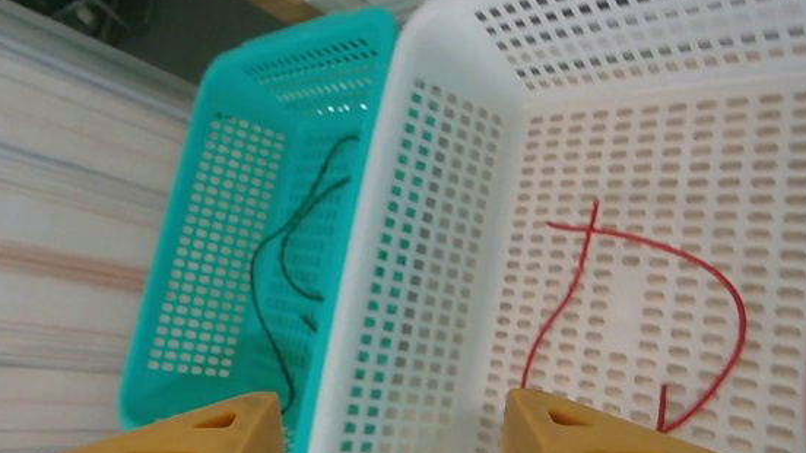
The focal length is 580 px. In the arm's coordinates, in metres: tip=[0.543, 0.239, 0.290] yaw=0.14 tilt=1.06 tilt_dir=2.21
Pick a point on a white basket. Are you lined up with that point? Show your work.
White basket: pixel (657, 67)
Going straight down, the gripper lands at: (749, 444)
Error right in the picture: about 0.000 m
Error up in the picture: about 0.207 m
Picture right, in the arm's axes = (cos(yaw), sin(yaw)) = (cos(0.14), sin(0.14)) = (0.990, 0.140)
Picture up, in the arm's axes = (-sin(yaw), cos(yaw)) = (-0.140, 0.990)
Move = error right * picture right + error up * picture up = 0.000 * (0.990, 0.140) + 0.207 * (-0.140, 0.990) = (-0.029, 0.205) m
Goal = tip + move = (0.543, 0.239) + (-0.029, 0.205) = (0.514, 0.444) m
Length of the move = sqrt((-0.029)^2 + 0.205^2) = 0.207 m
Lined up (within 0.02 m)? 0.207 >= 0.02, so no
